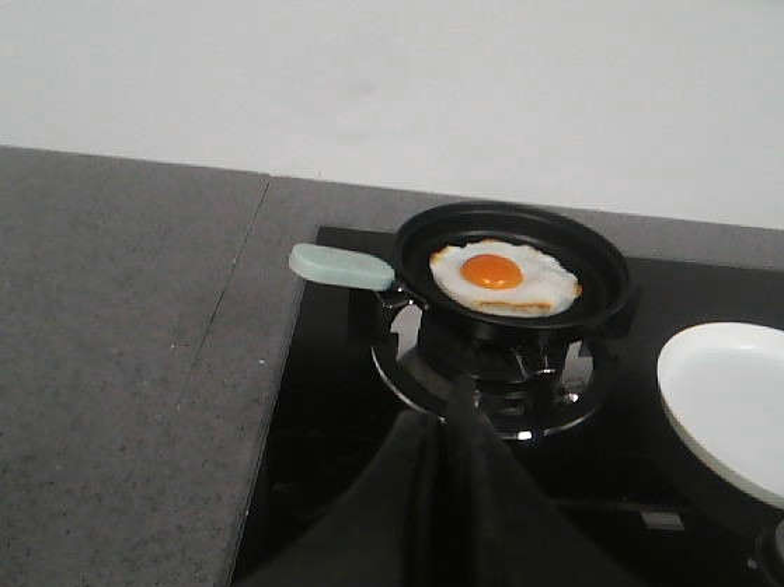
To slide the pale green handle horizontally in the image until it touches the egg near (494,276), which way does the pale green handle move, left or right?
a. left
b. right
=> b.
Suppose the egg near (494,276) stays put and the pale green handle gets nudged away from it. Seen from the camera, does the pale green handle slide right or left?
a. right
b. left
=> b.
